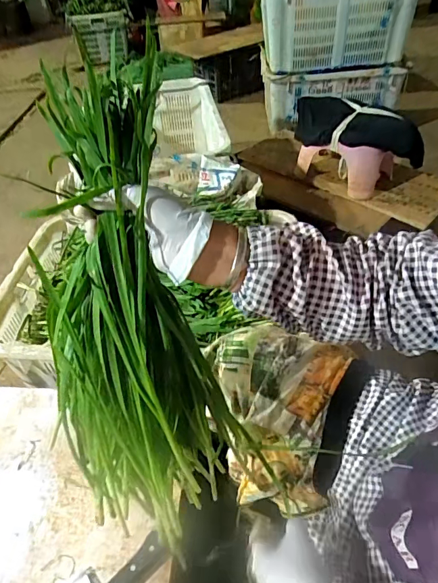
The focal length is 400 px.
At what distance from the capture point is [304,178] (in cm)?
140.8

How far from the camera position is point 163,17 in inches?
91.84

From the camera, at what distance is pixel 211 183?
3.597 ft

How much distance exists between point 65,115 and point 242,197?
27.83 inches

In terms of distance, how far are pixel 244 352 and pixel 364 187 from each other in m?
0.985

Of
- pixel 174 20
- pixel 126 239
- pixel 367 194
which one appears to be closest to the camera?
pixel 126 239

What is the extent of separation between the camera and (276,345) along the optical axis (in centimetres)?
58.9

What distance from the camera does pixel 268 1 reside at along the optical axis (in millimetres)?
1375

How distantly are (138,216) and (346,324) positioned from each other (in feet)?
0.766

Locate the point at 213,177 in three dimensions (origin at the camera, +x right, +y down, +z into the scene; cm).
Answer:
(-1.4, -31.0, 108.8)

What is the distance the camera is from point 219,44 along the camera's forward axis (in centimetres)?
220.8

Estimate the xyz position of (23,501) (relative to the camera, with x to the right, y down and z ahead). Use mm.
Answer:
(-303, 326, 622)

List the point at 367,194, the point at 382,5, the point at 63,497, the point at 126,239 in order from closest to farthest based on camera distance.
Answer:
the point at 126,239
the point at 63,497
the point at 367,194
the point at 382,5

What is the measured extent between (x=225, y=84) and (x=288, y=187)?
3.886ft

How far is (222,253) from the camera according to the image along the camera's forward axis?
383 mm

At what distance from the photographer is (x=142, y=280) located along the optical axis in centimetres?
38.7

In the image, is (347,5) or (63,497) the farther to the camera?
(347,5)

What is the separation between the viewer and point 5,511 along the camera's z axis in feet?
2.015

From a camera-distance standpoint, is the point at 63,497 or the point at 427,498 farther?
the point at 63,497

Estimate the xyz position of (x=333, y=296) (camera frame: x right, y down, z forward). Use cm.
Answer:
(11.6, 0.5, 40.6)

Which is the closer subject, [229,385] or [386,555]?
[386,555]

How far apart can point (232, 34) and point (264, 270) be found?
2.334 metres

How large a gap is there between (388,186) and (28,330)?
47.97 inches
